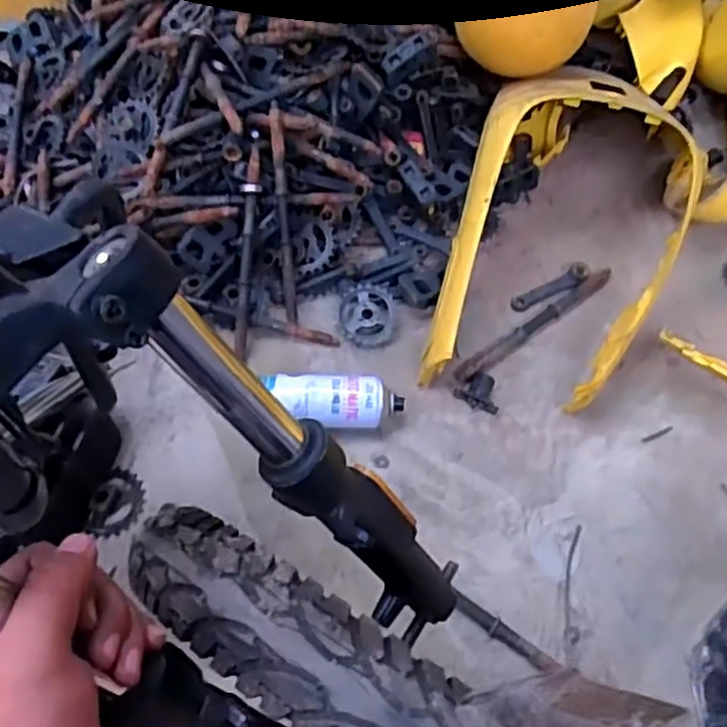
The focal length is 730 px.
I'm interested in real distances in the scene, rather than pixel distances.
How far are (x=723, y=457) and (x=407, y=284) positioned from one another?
1.571 feet

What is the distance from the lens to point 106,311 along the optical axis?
11.63 inches

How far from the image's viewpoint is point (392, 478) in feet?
3.065

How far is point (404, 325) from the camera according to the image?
1.025 metres

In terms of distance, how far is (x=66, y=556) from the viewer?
32.6 centimetres

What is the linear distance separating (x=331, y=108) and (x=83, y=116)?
37.8 cm

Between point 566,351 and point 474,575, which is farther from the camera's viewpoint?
point 566,351

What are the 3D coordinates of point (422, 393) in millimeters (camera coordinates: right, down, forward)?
(78, 40, 980)

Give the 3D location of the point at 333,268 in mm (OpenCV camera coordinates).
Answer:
(-43, -137, 1057)

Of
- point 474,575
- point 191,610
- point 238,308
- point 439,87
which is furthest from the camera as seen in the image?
point 439,87

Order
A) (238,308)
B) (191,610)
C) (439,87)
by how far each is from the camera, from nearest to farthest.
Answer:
(191,610) < (238,308) < (439,87)

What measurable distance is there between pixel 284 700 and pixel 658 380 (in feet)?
2.657

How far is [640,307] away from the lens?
95.1 cm

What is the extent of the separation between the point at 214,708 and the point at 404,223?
845mm

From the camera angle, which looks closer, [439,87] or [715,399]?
[715,399]

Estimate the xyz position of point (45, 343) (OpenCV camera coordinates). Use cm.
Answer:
(-13.5, -0.8, 31.0)

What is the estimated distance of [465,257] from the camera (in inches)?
37.76

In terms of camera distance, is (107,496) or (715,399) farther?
(715,399)

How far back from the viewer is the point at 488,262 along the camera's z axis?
110.9 cm

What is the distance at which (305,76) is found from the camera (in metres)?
1.054

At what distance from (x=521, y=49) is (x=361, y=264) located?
39.6 centimetres

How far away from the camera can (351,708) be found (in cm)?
32.7

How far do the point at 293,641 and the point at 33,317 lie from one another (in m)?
0.186
